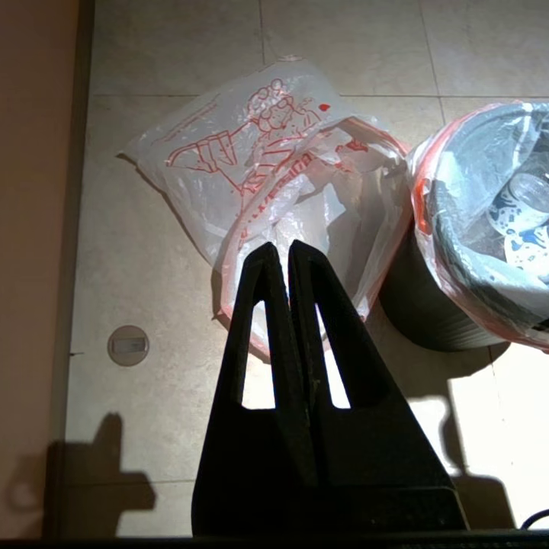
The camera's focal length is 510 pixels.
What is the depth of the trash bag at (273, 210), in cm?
74.1
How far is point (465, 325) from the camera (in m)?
0.639
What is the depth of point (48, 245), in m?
0.666
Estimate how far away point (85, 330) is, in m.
0.753
